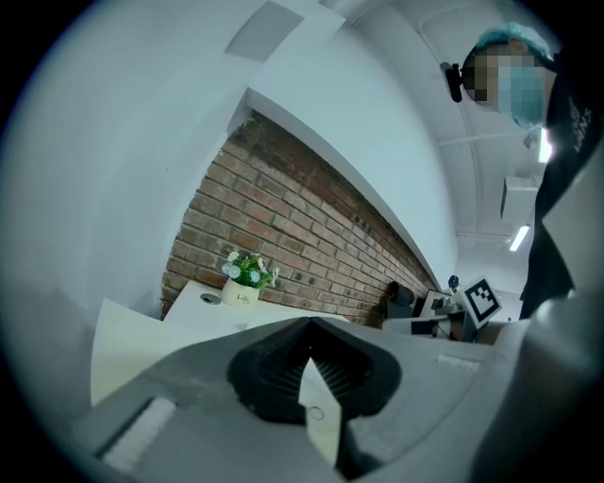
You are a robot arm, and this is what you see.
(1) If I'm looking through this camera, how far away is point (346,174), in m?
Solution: 0.607 m.
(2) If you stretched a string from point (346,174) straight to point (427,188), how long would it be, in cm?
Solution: 91.5 cm.
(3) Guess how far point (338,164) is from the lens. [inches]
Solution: 22.3 in.
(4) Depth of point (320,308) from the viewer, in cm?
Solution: 71.5 cm.
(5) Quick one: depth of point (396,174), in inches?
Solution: 26.8 in.
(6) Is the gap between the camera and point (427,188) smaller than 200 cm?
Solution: Yes.
